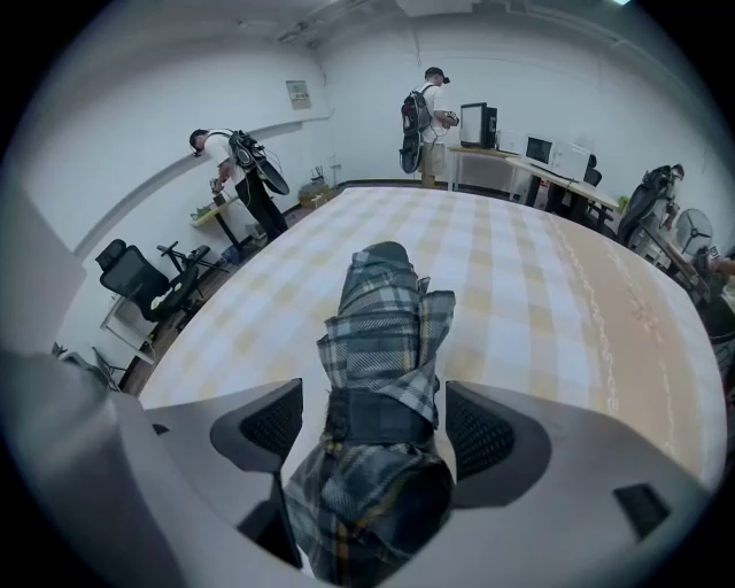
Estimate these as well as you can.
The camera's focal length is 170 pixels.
(1) How far is the spot at 490,378 located from the spot at 403,180 in metres? Round it. Answer in JSON.
Solution: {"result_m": 3.2}
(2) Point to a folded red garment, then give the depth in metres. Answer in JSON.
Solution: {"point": null, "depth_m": null}
(3) The spot at 387,365: more than 0.08 m from the lens or not? Answer in JSON.
Solution: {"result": true}
